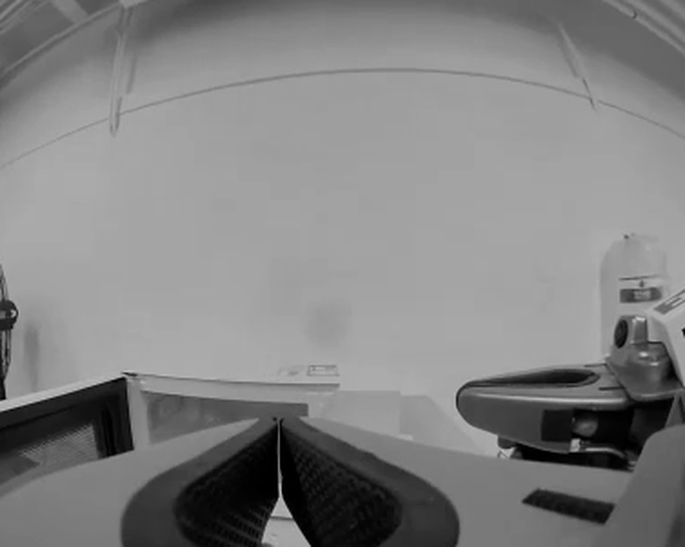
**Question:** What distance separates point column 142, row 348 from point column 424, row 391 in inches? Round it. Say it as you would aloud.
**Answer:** forty-five inches

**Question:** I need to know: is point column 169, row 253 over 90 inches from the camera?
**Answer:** no

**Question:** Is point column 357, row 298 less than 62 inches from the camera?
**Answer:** yes

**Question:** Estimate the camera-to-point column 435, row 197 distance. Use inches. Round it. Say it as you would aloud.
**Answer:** forty-three inches

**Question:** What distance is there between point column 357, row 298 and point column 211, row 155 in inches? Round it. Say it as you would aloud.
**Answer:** thirty-three inches

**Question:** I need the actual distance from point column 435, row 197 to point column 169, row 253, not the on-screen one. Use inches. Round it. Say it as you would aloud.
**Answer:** forty-three inches

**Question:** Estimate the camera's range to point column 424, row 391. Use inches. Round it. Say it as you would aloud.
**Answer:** thirty-nine inches

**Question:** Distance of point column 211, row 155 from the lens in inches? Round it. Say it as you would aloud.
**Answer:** forty inches

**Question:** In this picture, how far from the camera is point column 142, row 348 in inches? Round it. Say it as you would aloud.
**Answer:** thirty-six inches

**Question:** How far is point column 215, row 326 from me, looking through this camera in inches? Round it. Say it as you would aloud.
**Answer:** thirty-eight inches

